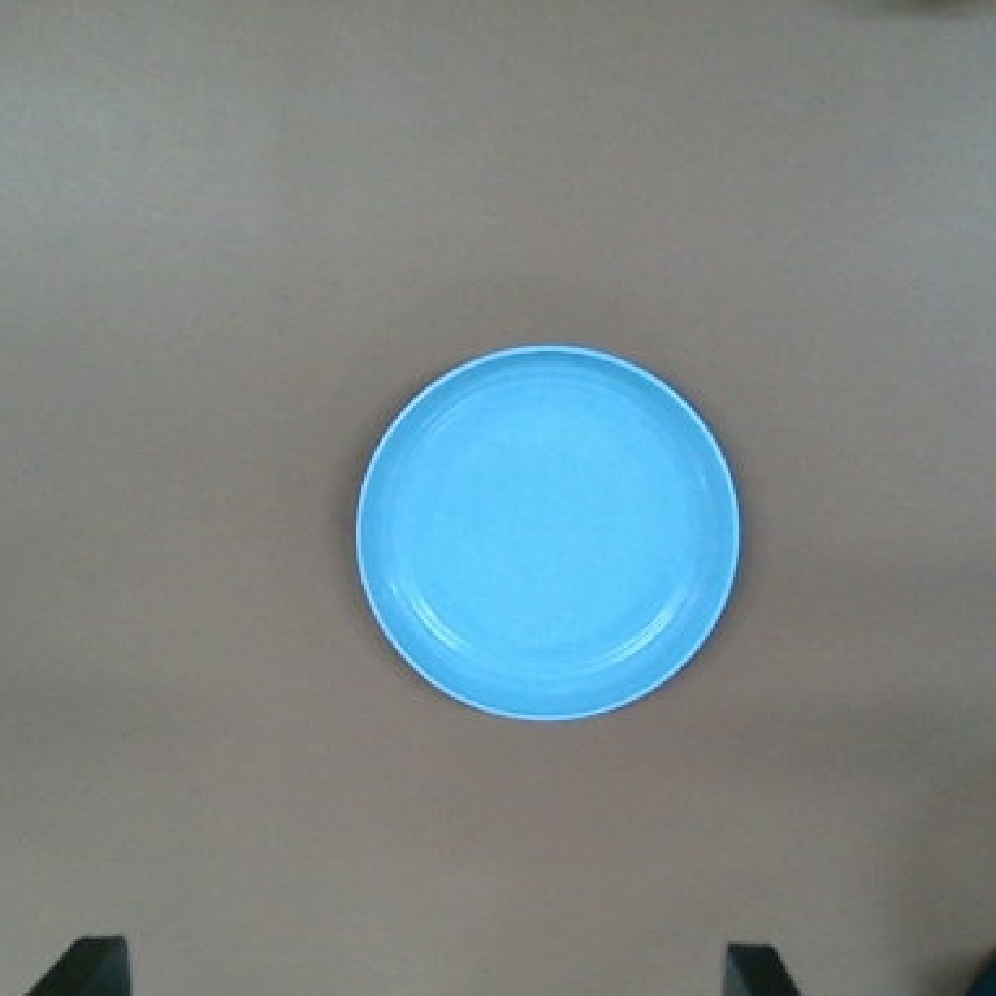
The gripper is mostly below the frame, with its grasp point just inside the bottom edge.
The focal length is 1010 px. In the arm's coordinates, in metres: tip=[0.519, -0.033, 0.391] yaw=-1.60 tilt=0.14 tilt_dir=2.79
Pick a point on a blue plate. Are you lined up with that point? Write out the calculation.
Blue plate: at (544, 505)
Spot straight below the gripper: (507, 535)
Offset right in the picture ~ 0.021 m
Offset up in the picture ~ 0.016 m
Picture right, in the arm's axes = (cos(yaw), sin(yaw)) = (cos(-1.60), sin(-1.60)) = (-0.029, -1.000)
Picture up, in the arm's axes = (-sin(yaw), cos(yaw)) = (1.000, -0.029)
Move = offset right * picture right + offset up * picture up = 0.021 * (-0.029, -1.000) + 0.016 * (1.000, -0.029) = (0.015, -0.021) m
New position = tip + move = (0.519, -0.033) + (0.015, -0.021) = (0.534, -0.054) m
Length of the move = sqrt(0.015**2 + (-0.021)**2) = 0.026 m
Lined up (within 0.02 m)? 0.026 >= 0.02, so no
